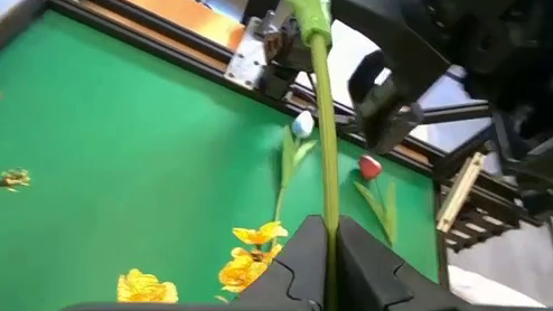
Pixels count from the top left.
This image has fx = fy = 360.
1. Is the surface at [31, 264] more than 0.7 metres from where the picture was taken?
No
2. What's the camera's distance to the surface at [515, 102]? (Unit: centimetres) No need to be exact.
16 centimetres
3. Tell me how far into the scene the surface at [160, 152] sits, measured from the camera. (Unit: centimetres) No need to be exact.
50 centimetres
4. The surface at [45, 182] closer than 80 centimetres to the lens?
Yes
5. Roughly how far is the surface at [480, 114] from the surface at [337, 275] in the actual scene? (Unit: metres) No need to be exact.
0.56 metres
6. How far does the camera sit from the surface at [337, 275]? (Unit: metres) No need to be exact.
0.09 metres
